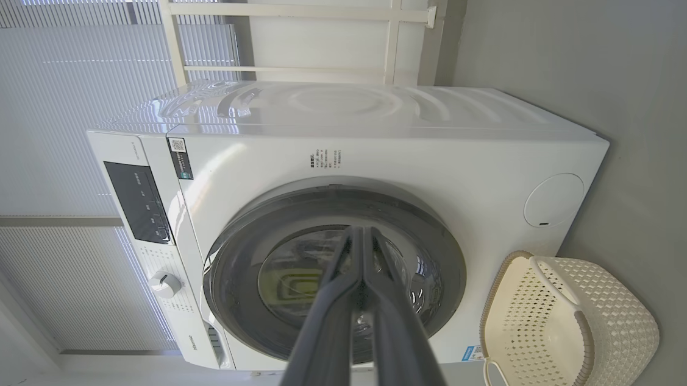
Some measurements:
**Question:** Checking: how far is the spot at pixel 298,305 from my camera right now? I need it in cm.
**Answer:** Somewhere near 60.0cm.

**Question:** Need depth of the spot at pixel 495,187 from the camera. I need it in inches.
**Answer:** It's 17.7in away.

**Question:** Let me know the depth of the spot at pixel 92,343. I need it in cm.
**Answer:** Approximately 192.6cm.

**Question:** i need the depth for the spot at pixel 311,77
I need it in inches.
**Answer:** Around 43.4in.

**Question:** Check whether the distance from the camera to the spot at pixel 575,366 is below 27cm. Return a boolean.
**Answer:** false

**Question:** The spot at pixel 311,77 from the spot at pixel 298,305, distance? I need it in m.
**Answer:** I get 0.824m.

